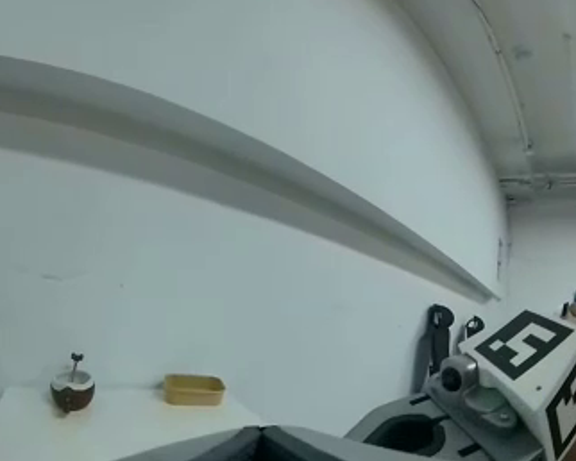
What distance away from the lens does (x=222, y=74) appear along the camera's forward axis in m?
0.747

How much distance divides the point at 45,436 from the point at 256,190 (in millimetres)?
921

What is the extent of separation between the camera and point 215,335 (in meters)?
0.795

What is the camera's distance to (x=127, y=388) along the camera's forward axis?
1.937ft

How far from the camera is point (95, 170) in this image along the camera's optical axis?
0.630 m

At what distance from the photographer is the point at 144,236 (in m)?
0.694

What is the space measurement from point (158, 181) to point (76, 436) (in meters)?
0.680

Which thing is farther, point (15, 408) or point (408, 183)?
point (408, 183)

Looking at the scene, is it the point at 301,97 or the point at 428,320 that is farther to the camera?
the point at 428,320

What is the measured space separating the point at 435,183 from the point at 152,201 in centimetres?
170.6

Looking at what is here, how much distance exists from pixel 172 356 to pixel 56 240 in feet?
1.517

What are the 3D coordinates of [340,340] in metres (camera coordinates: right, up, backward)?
(0.266, -0.522, -1.226)

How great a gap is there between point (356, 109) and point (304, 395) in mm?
1279

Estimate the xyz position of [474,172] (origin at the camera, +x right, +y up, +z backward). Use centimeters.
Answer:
(188.6, 65.8, -256.6)

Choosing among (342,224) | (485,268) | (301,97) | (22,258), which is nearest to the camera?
(22,258)

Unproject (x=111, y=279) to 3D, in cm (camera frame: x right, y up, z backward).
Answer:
(-46.7, -11.4, -62.1)

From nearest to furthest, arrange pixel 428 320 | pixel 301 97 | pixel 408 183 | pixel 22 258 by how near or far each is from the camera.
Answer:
pixel 22 258
pixel 301 97
pixel 408 183
pixel 428 320

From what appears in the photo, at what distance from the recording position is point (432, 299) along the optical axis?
2.000m

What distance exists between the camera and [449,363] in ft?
0.540

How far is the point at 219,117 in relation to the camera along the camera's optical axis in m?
0.725

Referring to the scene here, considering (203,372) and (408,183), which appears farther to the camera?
(408,183)

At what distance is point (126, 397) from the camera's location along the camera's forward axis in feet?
1.767

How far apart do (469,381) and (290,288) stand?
2.930 ft
